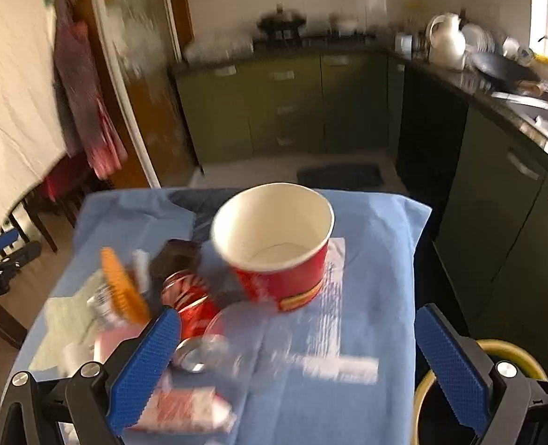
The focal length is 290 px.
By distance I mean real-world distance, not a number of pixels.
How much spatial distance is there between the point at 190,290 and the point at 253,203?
0.129 m

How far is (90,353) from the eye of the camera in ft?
1.027

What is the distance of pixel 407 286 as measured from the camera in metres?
0.333

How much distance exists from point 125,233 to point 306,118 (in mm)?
1444

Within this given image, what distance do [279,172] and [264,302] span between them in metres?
1.571

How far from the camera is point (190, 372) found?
29.0 cm

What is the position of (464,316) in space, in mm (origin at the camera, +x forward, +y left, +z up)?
(873, -713, -353)

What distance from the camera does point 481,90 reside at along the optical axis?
2.296 feet

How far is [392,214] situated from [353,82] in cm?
138.0

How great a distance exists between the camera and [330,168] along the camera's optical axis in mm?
1801

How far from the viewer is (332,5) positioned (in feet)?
5.189

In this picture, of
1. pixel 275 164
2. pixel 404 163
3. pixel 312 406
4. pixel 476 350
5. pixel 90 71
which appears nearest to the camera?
pixel 476 350

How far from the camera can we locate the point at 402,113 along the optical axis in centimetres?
134.5

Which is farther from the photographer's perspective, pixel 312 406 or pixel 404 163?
pixel 404 163

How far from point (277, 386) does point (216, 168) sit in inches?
72.51

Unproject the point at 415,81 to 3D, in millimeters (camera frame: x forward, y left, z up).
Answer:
(1088, -633, 655)

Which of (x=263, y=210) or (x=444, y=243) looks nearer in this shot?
(x=263, y=210)

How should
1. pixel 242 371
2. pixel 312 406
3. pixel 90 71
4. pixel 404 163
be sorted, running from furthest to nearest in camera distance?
pixel 404 163, pixel 90 71, pixel 242 371, pixel 312 406

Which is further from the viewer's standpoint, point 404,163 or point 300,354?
point 404,163

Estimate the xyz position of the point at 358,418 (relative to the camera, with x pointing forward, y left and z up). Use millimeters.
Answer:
(228, -80, -193)

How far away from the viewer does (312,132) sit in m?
1.748

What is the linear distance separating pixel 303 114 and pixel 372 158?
1.807ft

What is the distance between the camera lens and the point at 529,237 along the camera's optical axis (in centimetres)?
50.6
